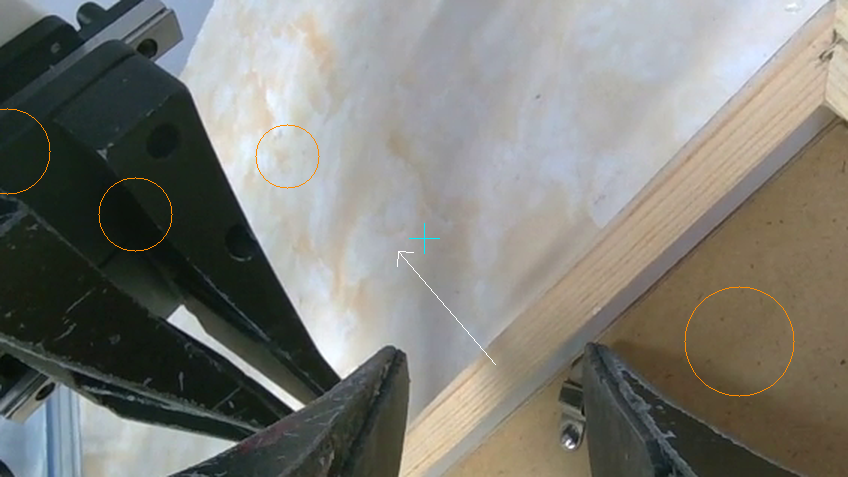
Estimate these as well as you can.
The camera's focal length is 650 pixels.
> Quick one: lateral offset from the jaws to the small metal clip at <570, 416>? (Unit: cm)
Right by 1.8 cm
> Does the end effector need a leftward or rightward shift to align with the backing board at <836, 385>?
Right
